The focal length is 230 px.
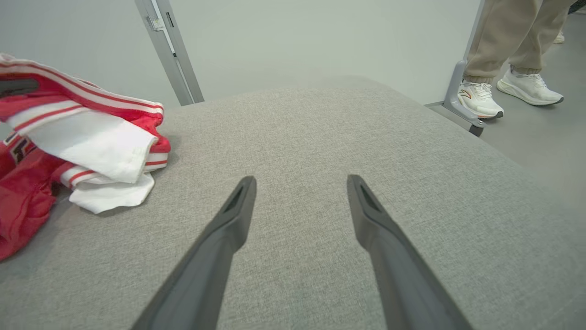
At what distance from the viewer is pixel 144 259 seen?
7.14 inches

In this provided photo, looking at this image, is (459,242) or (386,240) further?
(459,242)

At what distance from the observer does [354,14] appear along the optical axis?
26.75 inches

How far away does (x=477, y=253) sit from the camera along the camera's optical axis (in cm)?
17.3

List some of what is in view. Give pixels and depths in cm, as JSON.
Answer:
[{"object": "floor", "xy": [539, 151], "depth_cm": 81.4}]

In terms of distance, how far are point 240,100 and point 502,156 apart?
15.34 inches

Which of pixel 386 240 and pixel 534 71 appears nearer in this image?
pixel 386 240

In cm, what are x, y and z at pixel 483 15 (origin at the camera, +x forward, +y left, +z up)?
(77.7, -69.3, 53.9)

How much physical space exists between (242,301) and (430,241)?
153 mm

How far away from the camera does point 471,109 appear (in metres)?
1.023

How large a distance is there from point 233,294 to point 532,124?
1373 mm

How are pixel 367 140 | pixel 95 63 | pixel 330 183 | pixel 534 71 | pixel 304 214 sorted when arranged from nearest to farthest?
pixel 304 214
pixel 330 183
pixel 367 140
pixel 95 63
pixel 534 71

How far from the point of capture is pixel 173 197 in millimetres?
227

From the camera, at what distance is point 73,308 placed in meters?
0.157

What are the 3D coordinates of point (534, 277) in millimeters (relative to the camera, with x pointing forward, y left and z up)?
(159, -183, -86)

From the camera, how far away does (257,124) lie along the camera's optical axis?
327mm

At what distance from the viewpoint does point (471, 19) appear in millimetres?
766

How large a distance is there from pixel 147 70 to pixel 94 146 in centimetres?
52.0
